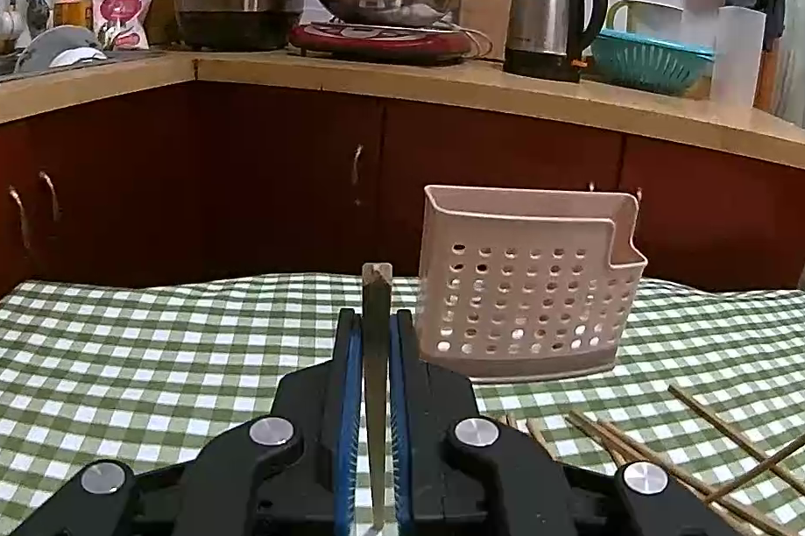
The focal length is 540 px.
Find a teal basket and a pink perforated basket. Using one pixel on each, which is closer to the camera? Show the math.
Teal basket: pixel (631, 61), depth ≈ 95.4 cm
Pink perforated basket: pixel (529, 278), depth ≈ 38.5 cm
Depths: 38.5 < 95.4
Closer to the camera: pink perforated basket
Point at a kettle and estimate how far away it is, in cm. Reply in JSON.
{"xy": [548, 33], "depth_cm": 90.3}
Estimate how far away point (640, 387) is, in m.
0.406
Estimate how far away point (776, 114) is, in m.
1.292
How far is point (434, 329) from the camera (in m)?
0.402
